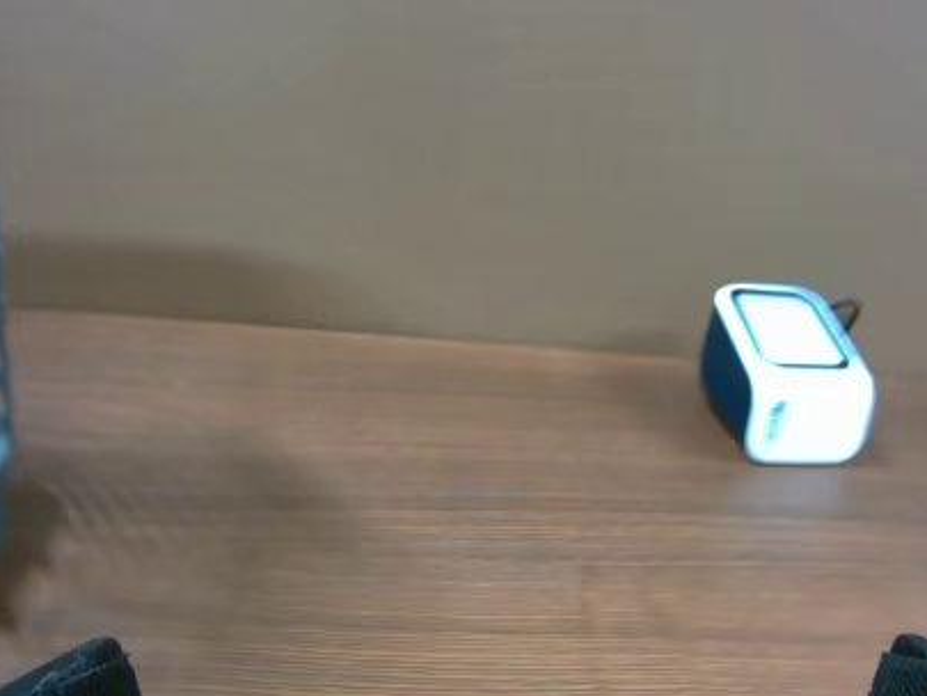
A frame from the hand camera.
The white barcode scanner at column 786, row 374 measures 115 millimetres across.
